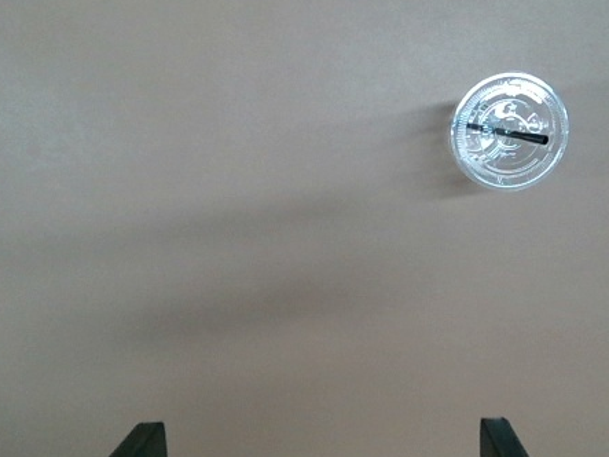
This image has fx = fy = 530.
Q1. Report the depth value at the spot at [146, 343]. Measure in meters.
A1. Approximately 0.659 m

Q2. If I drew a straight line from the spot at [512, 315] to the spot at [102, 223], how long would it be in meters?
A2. Approximately 0.486 m

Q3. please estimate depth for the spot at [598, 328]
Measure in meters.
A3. Approximately 0.590 m

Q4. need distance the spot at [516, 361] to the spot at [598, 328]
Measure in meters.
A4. Approximately 0.104 m

